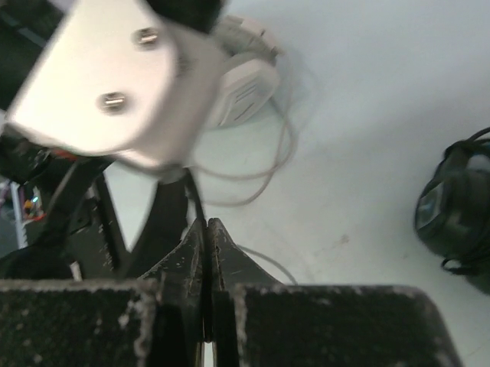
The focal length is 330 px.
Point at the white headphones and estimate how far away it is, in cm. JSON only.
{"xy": [252, 78], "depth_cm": 42.2}
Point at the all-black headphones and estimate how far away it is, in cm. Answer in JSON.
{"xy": [472, 231], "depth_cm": 30.9}
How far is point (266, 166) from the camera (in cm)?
47.1
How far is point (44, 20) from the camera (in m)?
0.13
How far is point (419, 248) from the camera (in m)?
0.39
